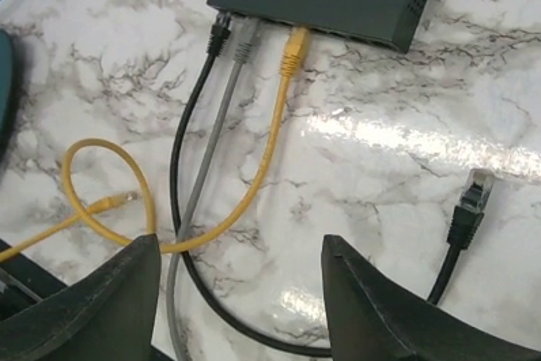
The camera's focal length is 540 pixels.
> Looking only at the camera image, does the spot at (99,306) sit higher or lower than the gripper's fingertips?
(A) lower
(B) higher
A
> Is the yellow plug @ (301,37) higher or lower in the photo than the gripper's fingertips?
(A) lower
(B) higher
B
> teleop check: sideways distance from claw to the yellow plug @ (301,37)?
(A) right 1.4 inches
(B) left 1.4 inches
A
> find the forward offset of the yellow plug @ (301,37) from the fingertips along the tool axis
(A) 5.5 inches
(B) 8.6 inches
B
